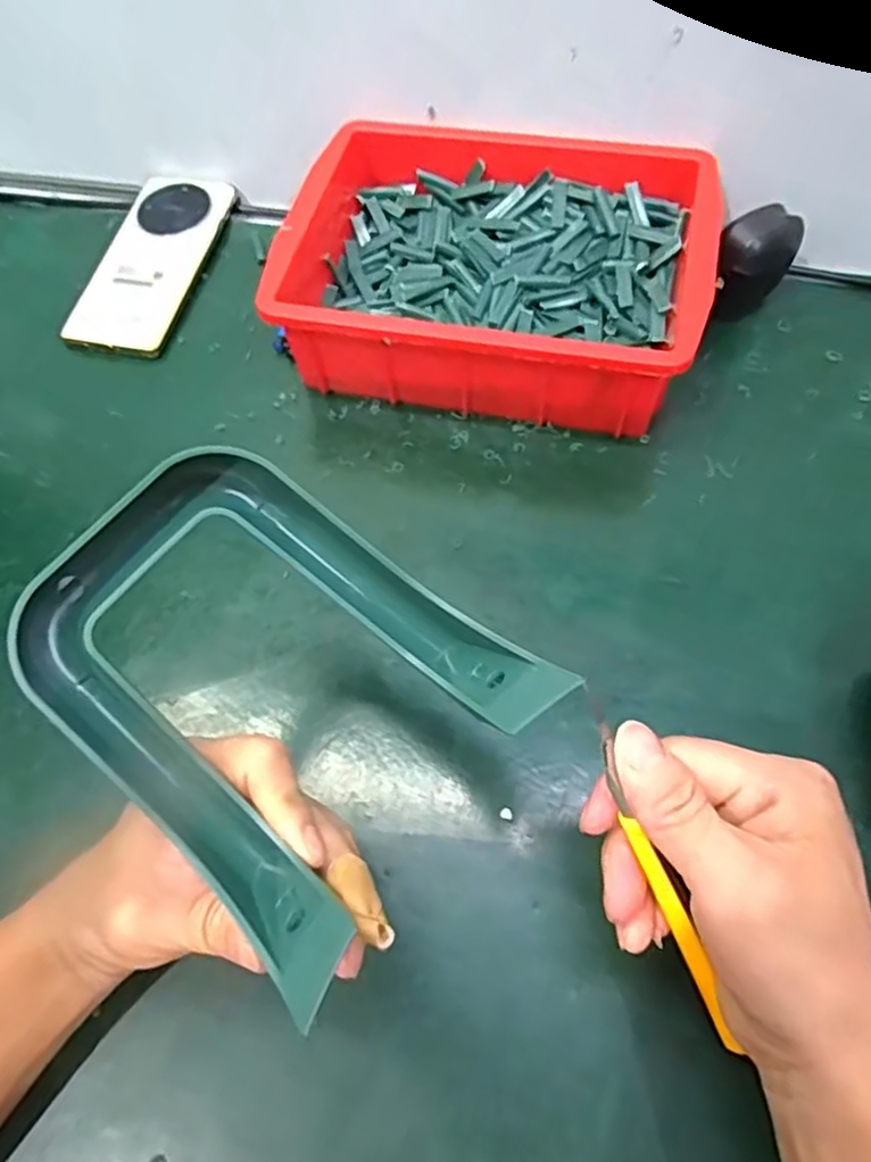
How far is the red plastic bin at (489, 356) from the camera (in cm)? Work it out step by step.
Edge pixels: (269, 249), (715, 298)
Real size parallel to the image plane ~ 28.5 cm
Size in pixels = sqrt((715 - 269)**2 + (298 - 249)**2) = 449 px
Focal length ~ 690 px
Distance = focal length * real size / size in pixels = 690 * 28.5 / 449 = 43.8 cm
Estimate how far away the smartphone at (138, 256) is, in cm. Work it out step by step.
Edge pixels: (193, 178), (107, 348)
Real size parallel to the image plane ~ 13.9 cm
Size in pixels = sqrt((193 - 107)**2 + (348 - 178)**2) = 191 px
Distance = focal length * real size / size in pixels = 690 * 13.9 / 191 = 50.2 cm
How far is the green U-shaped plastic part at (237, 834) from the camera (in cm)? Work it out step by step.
Edge pixels: (7, 652), (353, 924)
Real size parallel to the image plane ~ 15.3 cm
Size in pixels = sqrt((353 - 7)**2 + (924 - 652)**2) = 440 px
Distance = focal length * real size / size in pixels = 690 * 15.3 / 440 = 24.0 cm
